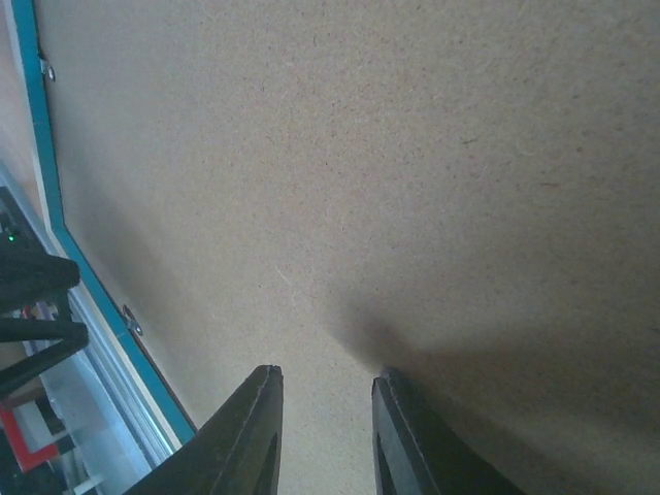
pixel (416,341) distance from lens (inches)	3.7
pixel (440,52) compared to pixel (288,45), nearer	pixel (440,52)
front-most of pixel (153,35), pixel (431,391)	pixel (431,391)
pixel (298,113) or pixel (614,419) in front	pixel (614,419)
